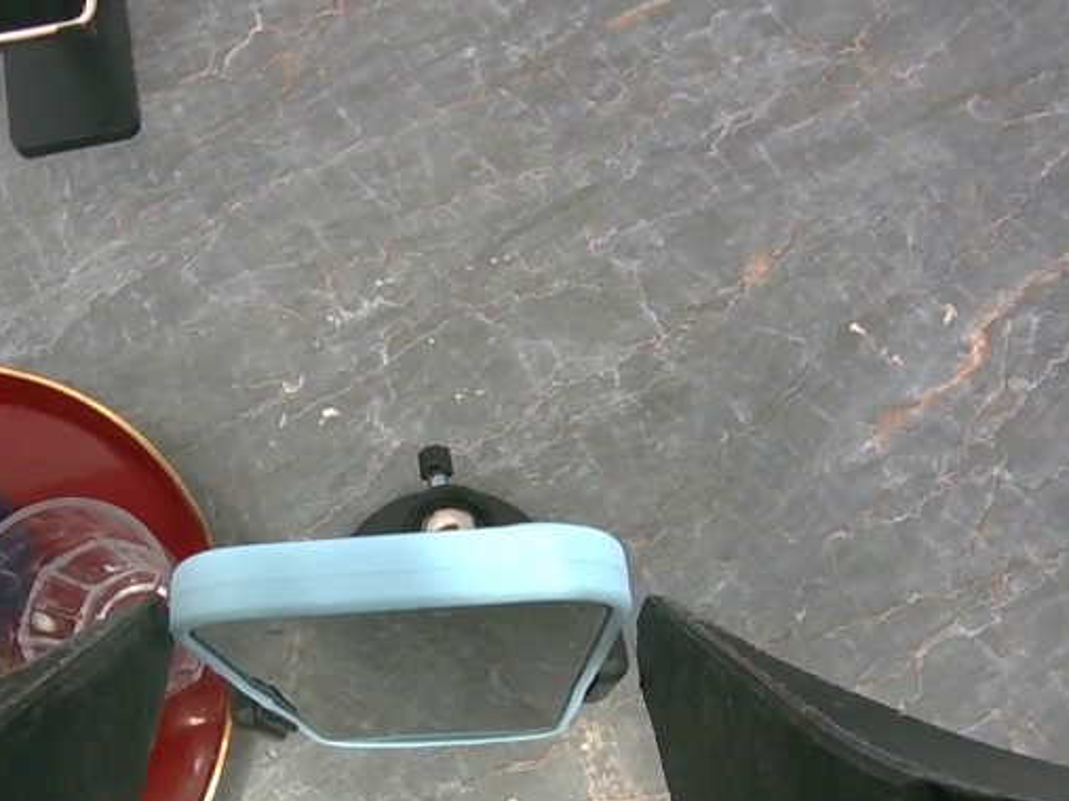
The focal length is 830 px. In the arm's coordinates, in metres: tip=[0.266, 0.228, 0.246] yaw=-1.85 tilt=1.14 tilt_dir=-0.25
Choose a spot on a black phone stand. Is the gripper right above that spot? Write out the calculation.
Black phone stand: at (72, 95)
Spot straight below the gripper: (403, 622)
Gap right in the picture ≈ -0.201 m
Gap up in the picture ≈ 0.323 m
Picture right, in the arm's axes = (cos(yaw), sin(yaw)) = (cos(-1.85), sin(-1.85)) = (-0.276, -0.961)
Picture up, in the arm's axes = (-sin(yaw), cos(yaw)) = (0.961, -0.276)
Move = gap right × picture right + gap up × picture up = -0.201 × (-0.276, -0.961) + 0.323 × (0.961, -0.276) = (0.366, 0.104) m
Target = tip + move = (0.266, 0.228) + (0.366, 0.104) = (0.632, 0.332) m
Length of the move = √(0.366² + 0.104²) = 0.380 m
Lined up (within 0.02 m)? 0.380 ≥ 0.02, so no
